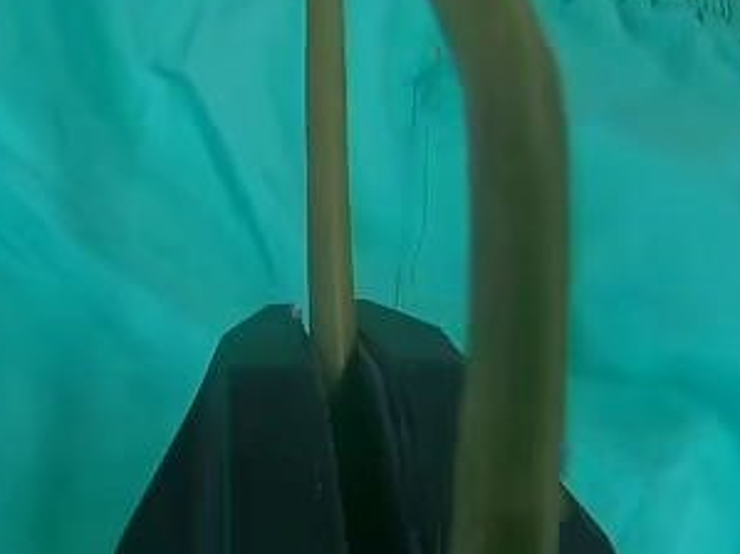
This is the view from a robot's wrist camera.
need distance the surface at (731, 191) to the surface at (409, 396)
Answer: 16.1 centimeters
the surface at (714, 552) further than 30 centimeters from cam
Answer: No
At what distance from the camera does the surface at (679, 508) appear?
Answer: 18.3 centimeters
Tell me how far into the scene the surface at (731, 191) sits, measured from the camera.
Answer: 21.4 centimeters
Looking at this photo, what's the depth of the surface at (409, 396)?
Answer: 7.3 centimeters
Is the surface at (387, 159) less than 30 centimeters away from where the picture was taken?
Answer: Yes
